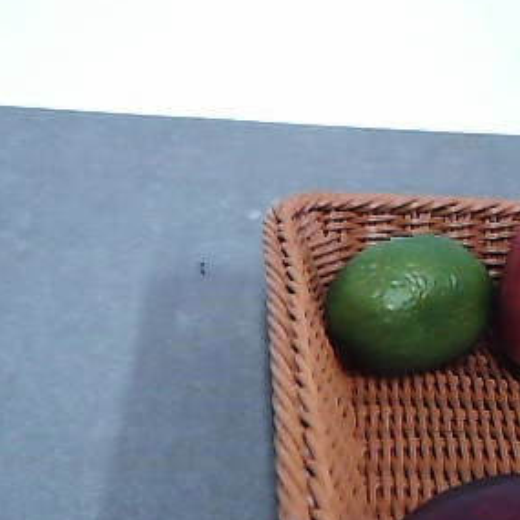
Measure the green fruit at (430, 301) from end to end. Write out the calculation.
True span ~ 7.2 cm
Edges: (328, 316), (492, 292)
Span in the image = sqrt((492 - 328)**2 + (316 - 292)**2) = 166 px
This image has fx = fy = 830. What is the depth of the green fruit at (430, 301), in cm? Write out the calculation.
Distance from the camera = focal length * true span / span in the image = 830 * 7.2 / 166 = 36.0 cm
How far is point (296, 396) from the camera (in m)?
0.256
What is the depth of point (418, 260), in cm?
34.2
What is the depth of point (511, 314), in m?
0.353
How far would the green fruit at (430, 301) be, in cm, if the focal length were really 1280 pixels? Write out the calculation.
Distance from the camera = focal length * true span / span in the image = 1280 * 7.2 / 166 = 55.5 cm
